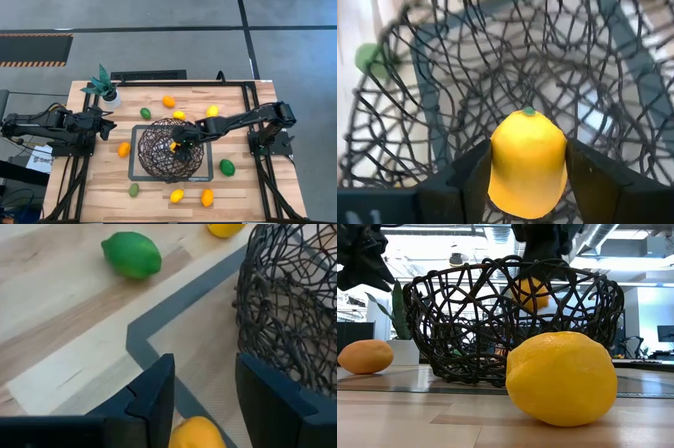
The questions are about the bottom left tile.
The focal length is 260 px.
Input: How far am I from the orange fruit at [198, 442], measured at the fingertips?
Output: Roughly 14.6 centimetres
